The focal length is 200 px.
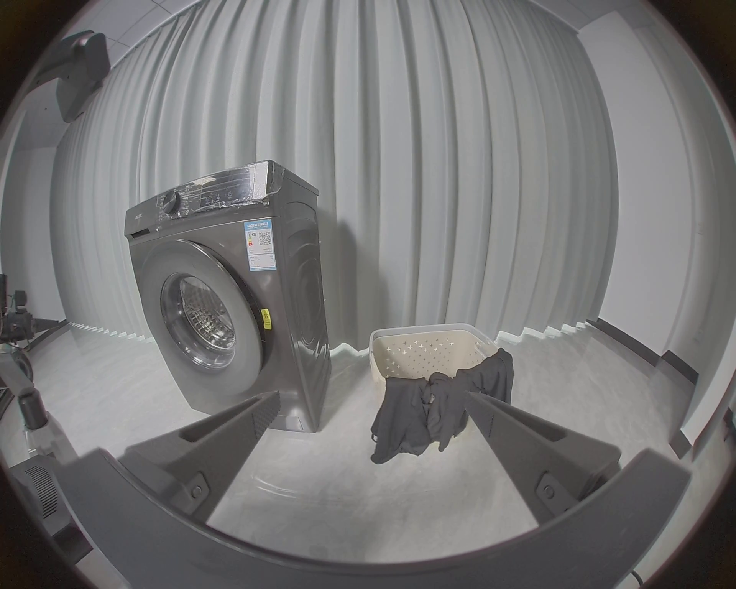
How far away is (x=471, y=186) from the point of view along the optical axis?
860 mm

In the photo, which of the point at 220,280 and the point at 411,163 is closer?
the point at 220,280

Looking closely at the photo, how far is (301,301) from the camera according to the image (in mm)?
558

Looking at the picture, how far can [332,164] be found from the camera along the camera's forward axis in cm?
84.5

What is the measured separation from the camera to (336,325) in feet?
3.525

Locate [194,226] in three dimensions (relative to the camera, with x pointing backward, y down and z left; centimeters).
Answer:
(-37.3, -16.6, 42.2)

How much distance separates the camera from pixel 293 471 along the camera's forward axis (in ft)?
1.569

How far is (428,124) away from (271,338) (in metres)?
1.120

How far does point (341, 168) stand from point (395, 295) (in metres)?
0.683

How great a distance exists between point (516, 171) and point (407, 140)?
59.9cm

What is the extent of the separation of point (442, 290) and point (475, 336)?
0.384 m

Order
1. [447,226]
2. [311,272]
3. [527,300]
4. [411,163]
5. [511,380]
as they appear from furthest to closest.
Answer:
1. [527,300]
2. [447,226]
3. [411,163]
4. [311,272]
5. [511,380]

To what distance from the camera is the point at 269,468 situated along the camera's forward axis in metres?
0.477

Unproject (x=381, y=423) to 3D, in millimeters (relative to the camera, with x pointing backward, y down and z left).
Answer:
(-434, 314, -31)

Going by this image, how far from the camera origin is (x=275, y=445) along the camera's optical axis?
56.6 cm

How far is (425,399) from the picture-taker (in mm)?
434

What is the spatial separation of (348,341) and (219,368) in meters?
0.725

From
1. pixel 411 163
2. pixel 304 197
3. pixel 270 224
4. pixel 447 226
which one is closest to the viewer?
pixel 270 224

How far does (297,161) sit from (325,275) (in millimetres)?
575

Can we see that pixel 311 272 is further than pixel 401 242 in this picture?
No

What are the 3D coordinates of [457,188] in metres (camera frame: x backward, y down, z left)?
(-0.881, -0.535, -0.450)

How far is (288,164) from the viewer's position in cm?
81.6
